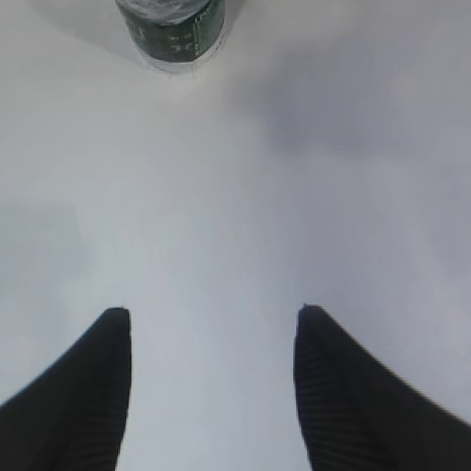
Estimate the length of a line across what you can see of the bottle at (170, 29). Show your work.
Physical size ≈ 5.4 cm
Endpoints: (128, 29), (221, 29)
Size in pixels = 221 - 128 = 93 px
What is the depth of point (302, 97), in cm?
32.1
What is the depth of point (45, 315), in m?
0.32
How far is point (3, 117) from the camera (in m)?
0.33
